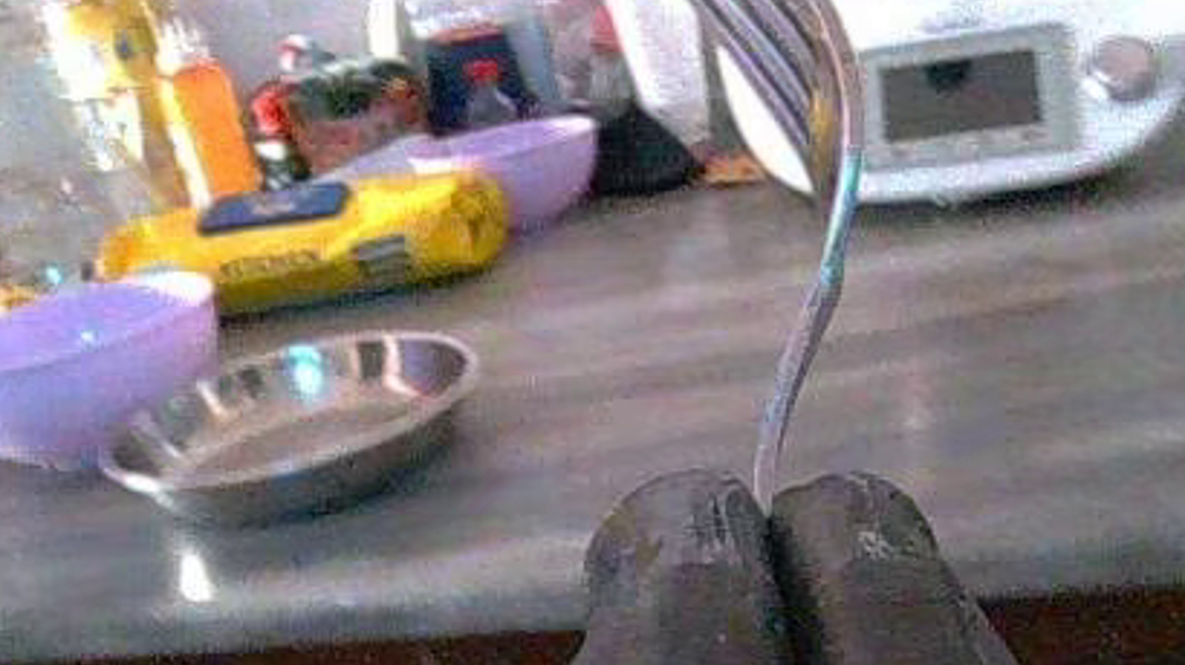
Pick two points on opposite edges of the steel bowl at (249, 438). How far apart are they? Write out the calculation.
Real size: about 14.7 cm
Opposite edges: (101, 468), (466, 395)
Size in pixels = sqrt((466 - 101)^2 + (468 - 395)^2) = 372 px
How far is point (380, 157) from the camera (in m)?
0.889
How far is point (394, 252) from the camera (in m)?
0.705
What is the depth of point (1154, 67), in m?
0.659
